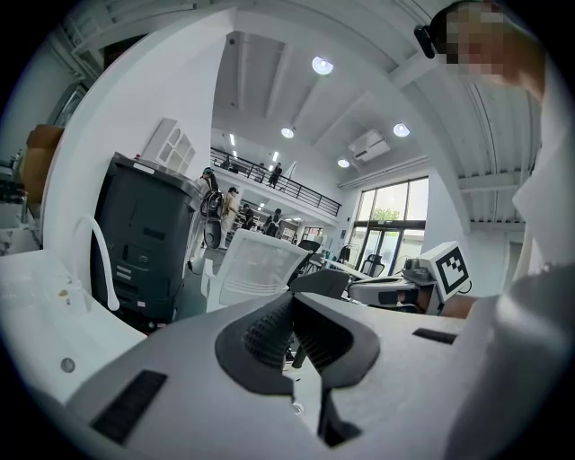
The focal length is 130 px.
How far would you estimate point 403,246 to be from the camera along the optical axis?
12.307 ft

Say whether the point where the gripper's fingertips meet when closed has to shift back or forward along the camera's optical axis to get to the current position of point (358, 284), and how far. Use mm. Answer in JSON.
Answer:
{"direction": "forward", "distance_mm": 89}

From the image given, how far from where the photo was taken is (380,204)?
5.084 meters

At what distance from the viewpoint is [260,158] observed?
5.957m

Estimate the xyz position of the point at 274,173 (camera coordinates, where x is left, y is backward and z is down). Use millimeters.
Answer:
(692, -5973, -2510)

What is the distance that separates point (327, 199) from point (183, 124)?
6.381m

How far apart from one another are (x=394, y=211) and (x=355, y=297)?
5725 mm

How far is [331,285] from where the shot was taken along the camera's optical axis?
842 millimetres

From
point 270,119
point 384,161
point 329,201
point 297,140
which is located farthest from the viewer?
point 329,201

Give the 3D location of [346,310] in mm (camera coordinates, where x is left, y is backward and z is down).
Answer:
(-32, -67, 47)

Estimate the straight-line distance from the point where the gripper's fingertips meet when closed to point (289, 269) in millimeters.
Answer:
746

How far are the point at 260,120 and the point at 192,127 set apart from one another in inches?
172.48

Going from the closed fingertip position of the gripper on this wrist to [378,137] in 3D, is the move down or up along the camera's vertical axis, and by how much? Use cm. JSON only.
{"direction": "up", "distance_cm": 318.8}

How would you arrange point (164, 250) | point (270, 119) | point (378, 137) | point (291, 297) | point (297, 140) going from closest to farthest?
point (291, 297) → point (164, 250) → point (378, 137) → point (270, 119) → point (297, 140)

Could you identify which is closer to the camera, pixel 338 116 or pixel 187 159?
pixel 187 159

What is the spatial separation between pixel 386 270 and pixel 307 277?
469.8 centimetres

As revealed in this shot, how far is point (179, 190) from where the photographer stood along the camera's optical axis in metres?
0.597

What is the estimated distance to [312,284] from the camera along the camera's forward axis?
0.819 metres

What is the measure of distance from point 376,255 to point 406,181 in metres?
4.001

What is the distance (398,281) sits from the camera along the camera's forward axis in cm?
17.5

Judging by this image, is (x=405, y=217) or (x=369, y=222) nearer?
(x=405, y=217)

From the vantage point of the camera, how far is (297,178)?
20.485 feet

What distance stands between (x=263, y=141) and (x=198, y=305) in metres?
6.279

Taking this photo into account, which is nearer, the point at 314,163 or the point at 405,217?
the point at 405,217

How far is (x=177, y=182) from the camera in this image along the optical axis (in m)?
0.563

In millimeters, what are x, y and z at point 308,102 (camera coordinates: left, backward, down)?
(-687, -3830, -4526)

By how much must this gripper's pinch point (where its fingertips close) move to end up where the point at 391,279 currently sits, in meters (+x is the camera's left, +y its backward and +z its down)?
(-0.176, -0.093, 0.040)
